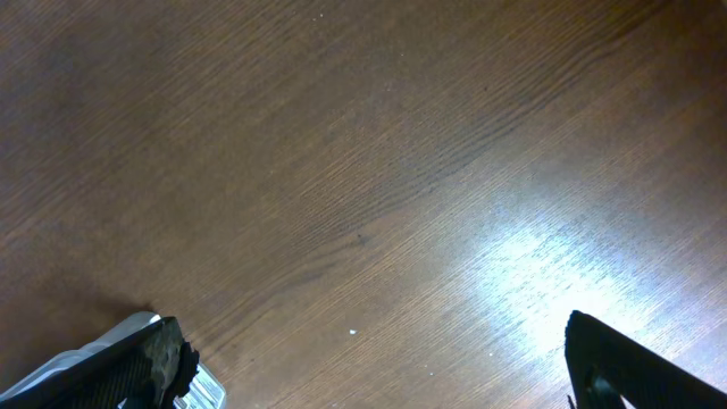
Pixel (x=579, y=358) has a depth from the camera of 83 mm.
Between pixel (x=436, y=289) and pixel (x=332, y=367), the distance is 118 mm.
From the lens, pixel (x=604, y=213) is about 338 mm away.
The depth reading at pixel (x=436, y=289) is 332 mm.
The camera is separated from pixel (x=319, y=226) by 317 mm.
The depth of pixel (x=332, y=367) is 333 mm.
